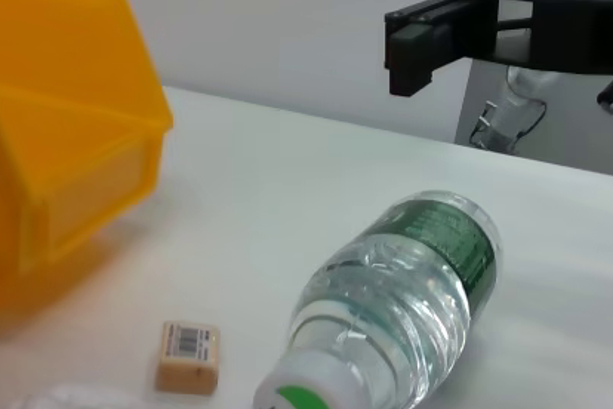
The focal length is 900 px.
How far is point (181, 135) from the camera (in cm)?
65.9
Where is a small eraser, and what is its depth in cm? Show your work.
Position in the image: (188, 354)
Edges: (161, 355), (218, 361)
Apparent span = sqrt((218 - 161)^2 + (361 - 355)^2) = 57 px
True span ≈ 2.1 cm
Distance = focal length * true span / apparent span = 900 * 2.1 / 57 = 33.2 cm
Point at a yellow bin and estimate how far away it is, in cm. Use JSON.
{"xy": [70, 117], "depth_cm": 45.2}
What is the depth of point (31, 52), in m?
0.453
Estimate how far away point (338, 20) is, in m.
0.767
